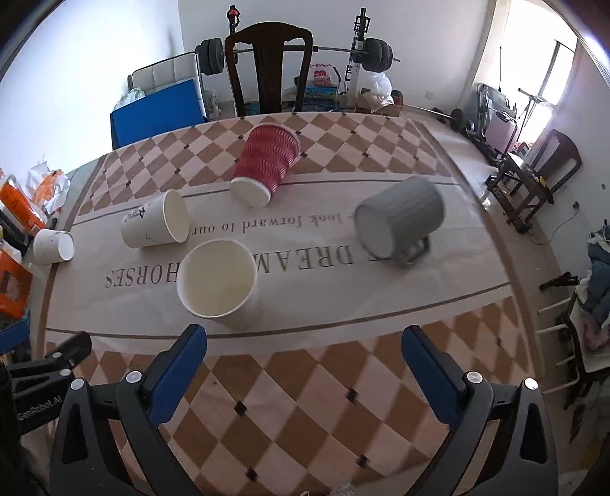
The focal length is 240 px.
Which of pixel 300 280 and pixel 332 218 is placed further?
pixel 332 218

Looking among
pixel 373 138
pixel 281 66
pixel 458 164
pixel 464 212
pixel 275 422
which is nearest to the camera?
pixel 275 422

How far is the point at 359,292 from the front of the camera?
0.27 m

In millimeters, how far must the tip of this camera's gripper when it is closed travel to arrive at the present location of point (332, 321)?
131

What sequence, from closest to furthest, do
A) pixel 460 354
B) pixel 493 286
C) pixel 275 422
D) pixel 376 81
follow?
1. pixel 275 422
2. pixel 460 354
3. pixel 493 286
4. pixel 376 81

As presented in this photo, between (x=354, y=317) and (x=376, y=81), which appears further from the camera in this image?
(x=376, y=81)

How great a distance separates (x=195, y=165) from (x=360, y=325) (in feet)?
1.23

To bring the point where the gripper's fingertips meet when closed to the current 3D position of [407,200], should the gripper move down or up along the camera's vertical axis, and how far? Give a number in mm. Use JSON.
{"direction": "up", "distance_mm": 103}

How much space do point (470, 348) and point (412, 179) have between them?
0.766 feet

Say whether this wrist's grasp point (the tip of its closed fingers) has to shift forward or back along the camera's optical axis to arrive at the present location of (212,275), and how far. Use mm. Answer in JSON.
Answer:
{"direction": "forward", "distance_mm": 85}

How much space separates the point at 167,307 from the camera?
248 mm

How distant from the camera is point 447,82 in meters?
1.62

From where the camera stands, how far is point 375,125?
0.46m

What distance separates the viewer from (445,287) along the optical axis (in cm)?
27.6

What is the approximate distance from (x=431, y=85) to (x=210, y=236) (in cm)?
271.7

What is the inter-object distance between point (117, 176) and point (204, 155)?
0.22 meters

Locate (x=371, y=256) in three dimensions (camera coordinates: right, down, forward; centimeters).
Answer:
(8.7, -0.3, 29.2)

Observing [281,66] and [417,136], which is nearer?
[417,136]

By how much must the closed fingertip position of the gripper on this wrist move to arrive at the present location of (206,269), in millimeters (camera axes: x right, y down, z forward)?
(-91, -27, 76)

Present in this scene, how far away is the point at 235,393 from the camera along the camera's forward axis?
8.22 inches

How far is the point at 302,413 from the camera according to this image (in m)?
0.20

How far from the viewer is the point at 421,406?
203 millimetres

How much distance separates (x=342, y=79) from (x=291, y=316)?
206.7cm

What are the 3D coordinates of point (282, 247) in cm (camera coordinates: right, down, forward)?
(-2.5, -1.6, 29.4)

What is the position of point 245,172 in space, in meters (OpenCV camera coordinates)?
(-0.072, -0.109, 0.275)

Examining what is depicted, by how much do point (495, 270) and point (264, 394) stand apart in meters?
0.39

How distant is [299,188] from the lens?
0.34 m
